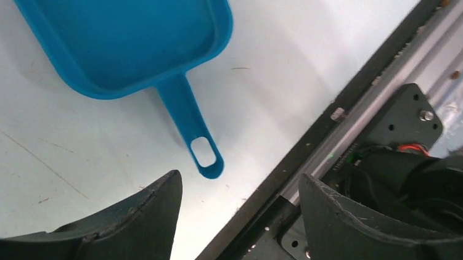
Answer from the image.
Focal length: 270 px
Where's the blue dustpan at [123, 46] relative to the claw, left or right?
left
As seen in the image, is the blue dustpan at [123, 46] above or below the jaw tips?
above
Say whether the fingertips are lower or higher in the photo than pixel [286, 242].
higher
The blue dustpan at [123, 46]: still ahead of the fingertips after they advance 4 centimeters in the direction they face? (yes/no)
yes
